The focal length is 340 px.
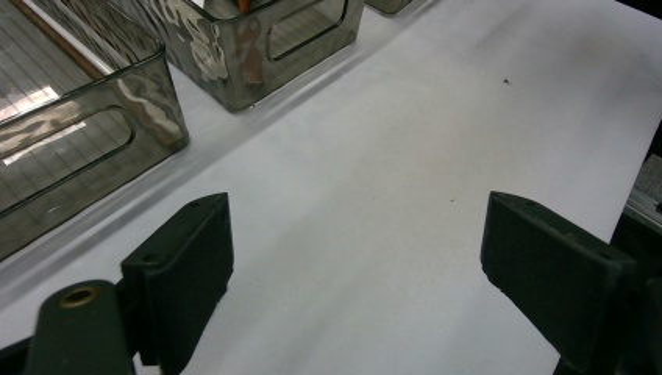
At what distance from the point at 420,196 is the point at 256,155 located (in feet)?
0.390

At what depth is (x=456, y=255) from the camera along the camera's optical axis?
0.218 m

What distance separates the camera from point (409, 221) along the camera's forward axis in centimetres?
22.7

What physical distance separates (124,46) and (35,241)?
127mm

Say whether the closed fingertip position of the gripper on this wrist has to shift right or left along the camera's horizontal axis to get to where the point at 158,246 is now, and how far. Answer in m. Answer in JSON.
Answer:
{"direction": "left", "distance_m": 0.046}

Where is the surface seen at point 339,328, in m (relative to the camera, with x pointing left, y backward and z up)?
(-0.006, -0.186, -0.078)

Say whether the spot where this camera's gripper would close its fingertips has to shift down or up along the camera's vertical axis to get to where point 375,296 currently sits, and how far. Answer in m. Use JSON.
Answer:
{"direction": "down", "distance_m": 0.057}

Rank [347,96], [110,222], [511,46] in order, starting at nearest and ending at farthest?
[110,222] → [347,96] → [511,46]

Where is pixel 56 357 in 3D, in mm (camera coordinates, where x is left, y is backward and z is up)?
(39, -48, -24)

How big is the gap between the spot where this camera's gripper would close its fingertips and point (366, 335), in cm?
10.6

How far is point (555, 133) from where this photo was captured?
0.950 ft

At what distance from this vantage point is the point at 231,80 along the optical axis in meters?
0.226

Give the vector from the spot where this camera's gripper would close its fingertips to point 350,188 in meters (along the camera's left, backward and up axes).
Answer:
(-0.004, -0.122, 0.006)

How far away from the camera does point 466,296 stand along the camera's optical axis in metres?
0.205

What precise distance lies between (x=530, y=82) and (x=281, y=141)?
0.248 meters

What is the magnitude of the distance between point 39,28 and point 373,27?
28.8 centimetres

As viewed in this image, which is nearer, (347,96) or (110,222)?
(110,222)

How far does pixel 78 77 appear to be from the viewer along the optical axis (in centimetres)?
25.3

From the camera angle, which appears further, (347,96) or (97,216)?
(347,96)

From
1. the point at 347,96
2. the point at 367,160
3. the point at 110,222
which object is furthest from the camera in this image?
the point at 347,96

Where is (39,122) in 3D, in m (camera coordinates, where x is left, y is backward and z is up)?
(0.127, -0.147, 0.028)

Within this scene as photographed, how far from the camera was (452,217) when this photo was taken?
232mm

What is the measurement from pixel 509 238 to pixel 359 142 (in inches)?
7.00

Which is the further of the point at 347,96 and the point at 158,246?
the point at 347,96

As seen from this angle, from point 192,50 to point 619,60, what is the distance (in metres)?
0.429

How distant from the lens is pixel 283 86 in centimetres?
27.5

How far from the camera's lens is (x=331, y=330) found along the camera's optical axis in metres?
0.185
